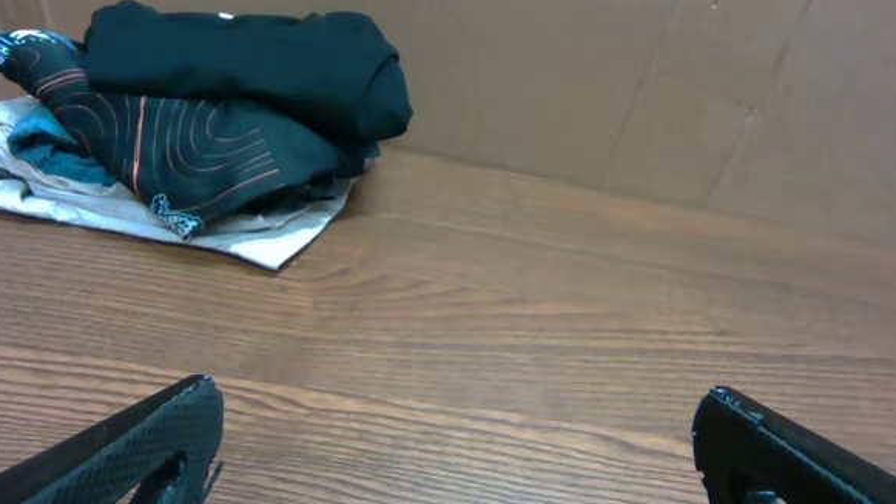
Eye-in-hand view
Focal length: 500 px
Measured sideways from the fingers, the position of the blue fabric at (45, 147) is 29.2 cm to the left.
The horizontal offset in the image from the tool tip to the cloth at (312, 65) is 11.5 cm to the left.
On the wrist cam picture, the cloth at (312, 65) is away from where the fingers aim, vertically, by 1.6 cm up.
Judging by eye, the cloth at (312, 65) is 38.4 cm from the camera.
The approach depth from the fingertips to the blue fabric is about 26.5 cm.
